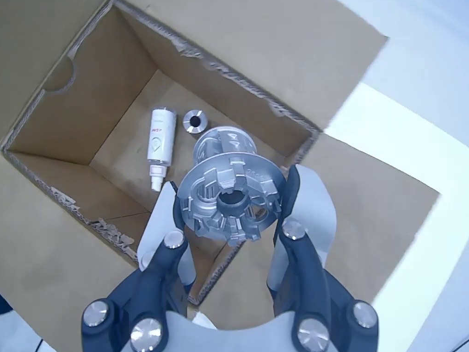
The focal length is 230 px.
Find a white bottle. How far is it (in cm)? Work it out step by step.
Pixel: (162, 138)
Edge pixels: (155, 191), (165, 108)
Size in the image = √((165 − 155)² + (191 − 108)²) = 84 px
Actual size ≈ 13.8 cm
Distance from the camera = focal length × actual size ÷ size in the image = 230 × 13.8 ÷ 84 = 37.8 cm
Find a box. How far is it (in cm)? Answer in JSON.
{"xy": [210, 6], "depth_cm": 26.5}
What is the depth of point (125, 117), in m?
0.42
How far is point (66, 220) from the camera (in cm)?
25.4
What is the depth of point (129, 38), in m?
0.32
